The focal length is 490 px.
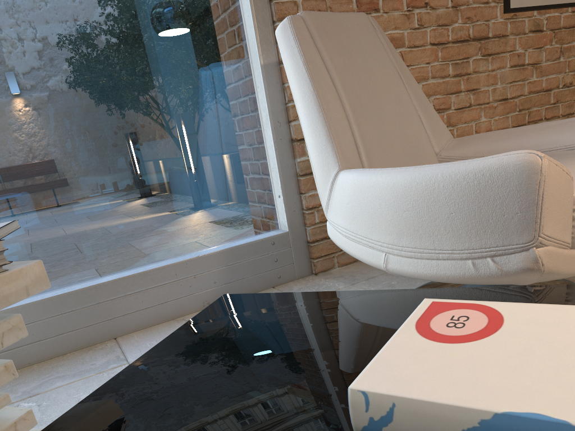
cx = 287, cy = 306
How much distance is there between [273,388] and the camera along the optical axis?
0.64 m

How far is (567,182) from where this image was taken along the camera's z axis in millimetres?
1013

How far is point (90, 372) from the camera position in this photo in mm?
1640

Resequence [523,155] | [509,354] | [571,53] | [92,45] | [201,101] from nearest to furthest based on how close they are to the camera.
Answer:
1. [509,354]
2. [523,155]
3. [92,45]
4. [201,101]
5. [571,53]

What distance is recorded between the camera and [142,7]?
1.74 metres

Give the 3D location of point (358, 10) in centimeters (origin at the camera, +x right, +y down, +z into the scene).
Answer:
(29, -122, 203)

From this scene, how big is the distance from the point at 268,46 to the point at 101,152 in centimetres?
77

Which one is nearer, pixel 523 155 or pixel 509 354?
pixel 509 354

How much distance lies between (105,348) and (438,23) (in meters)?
2.02

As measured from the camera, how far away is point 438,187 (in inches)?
42.2

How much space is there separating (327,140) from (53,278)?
1119 mm

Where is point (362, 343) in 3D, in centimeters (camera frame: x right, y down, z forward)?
(11, 5, 72)

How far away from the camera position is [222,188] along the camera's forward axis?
80.0 inches

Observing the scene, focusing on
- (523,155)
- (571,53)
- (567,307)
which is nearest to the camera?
(567,307)

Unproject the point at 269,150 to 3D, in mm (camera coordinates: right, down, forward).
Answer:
(-78, -666, 2081)

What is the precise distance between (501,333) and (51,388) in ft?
4.77

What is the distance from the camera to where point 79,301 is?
1818mm

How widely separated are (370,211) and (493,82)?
1.66 metres

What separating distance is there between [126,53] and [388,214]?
1.20 metres

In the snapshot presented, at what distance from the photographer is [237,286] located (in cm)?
210

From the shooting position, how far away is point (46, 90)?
1669 millimetres

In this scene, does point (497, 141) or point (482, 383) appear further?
point (497, 141)

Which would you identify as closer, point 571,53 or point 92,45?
point 92,45
